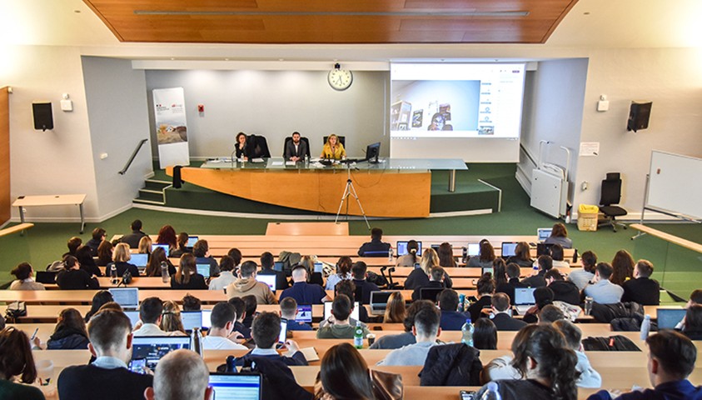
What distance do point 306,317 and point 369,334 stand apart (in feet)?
3.18

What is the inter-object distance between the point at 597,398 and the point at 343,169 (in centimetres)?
880

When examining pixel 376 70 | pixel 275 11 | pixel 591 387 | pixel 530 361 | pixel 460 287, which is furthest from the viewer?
pixel 376 70

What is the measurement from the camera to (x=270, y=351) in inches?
135

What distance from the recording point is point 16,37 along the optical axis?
1010cm

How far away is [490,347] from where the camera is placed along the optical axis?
384cm

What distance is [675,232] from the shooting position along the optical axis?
1016 cm

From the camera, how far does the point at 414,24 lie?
31.3ft

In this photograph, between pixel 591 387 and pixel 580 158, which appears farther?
pixel 580 158

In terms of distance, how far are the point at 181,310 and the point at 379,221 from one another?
6726 mm

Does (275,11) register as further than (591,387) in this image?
Yes

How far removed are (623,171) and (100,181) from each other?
34.3 ft

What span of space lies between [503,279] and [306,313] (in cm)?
222

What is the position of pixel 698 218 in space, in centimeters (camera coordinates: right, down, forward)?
(579, 31, 938)

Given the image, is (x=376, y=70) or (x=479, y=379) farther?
(x=376, y=70)

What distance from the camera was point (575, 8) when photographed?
8.96 m

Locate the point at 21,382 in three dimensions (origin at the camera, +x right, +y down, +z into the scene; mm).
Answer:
(-1738, 959, 2963)

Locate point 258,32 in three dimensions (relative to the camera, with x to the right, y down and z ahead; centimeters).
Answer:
(-162, -294, 985)

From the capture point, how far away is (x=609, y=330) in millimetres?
4754

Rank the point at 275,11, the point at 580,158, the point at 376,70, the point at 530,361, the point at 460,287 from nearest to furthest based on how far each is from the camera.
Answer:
the point at 530,361, the point at 460,287, the point at 275,11, the point at 580,158, the point at 376,70

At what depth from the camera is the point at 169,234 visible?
8.16m

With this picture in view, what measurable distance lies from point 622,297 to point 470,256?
2298mm

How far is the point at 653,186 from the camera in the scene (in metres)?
10.2
